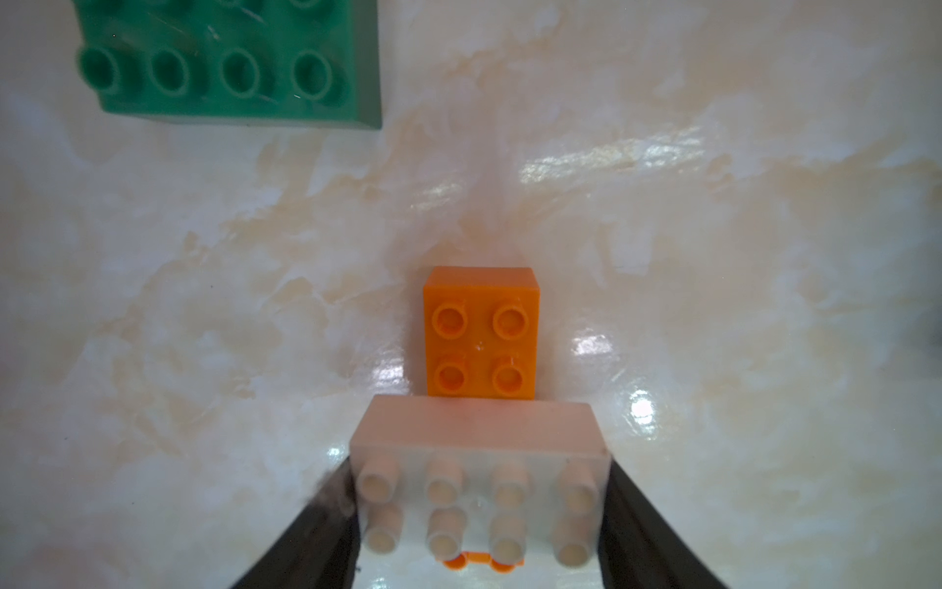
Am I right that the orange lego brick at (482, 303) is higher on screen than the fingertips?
Yes.

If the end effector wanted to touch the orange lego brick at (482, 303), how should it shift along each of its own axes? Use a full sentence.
Using the gripper's own axes, the move from the fingertips to the orange lego brick at (482, 303) is 0.2 cm right, 4.9 cm up and 0.7 cm forward.

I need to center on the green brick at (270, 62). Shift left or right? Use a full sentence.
The green brick at (270, 62) is positioned to the gripper's left.

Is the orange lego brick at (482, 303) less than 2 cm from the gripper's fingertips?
No

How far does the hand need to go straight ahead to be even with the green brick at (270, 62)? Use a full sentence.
Moving straight along its axis, the tool tip reaches the level of the green brick at (270, 62) after 2.0 cm.

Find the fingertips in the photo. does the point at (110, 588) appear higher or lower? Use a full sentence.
In the photo, the point at (110, 588) appears lower than the fingertips.

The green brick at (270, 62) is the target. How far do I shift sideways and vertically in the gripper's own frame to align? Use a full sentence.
Aligning the claw with the green brick at (270, 62) in the end effector's frame takes 4.4 cm left and 9.6 cm up.

